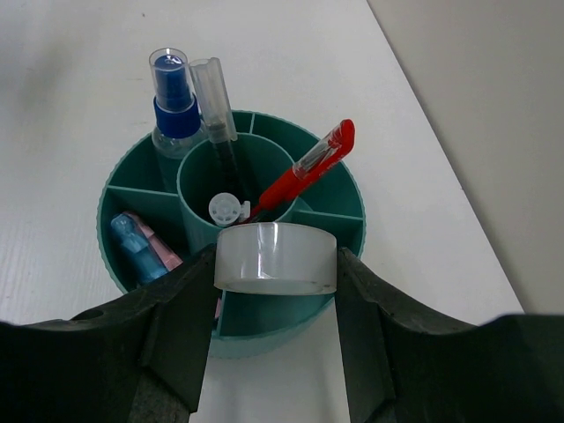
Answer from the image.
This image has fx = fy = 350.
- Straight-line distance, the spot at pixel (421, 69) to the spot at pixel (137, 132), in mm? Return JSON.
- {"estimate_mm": 328}
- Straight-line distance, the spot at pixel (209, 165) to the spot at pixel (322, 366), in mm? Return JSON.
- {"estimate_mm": 162}
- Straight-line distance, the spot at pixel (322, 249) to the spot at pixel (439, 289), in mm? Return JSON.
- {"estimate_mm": 205}
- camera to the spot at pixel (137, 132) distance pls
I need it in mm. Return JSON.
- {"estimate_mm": 327}
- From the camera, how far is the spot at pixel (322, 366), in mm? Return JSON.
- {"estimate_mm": 246}
